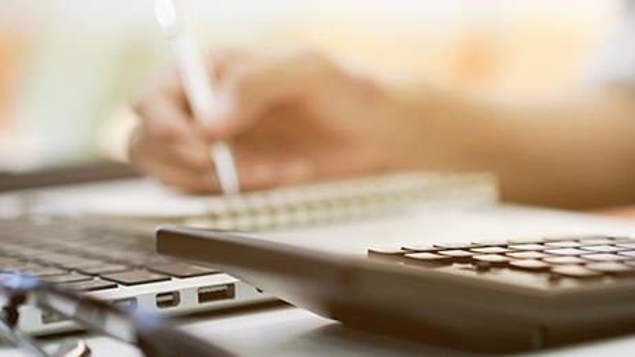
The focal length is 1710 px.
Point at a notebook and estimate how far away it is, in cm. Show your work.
Position in the image: (292, 201)
Edge pixels: (81, 213), (498, 192)
Size in pixels = √((498 - 81)² + (213 - 192)²) = 418 px
Real size ≈ 17.0 cm
Distance = focal length · real size / size in pixels = 1710 · 17.0 / 418 = 69.5 cm
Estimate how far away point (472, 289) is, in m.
0.382
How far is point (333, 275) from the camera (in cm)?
38.3
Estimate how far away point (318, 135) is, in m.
0.833
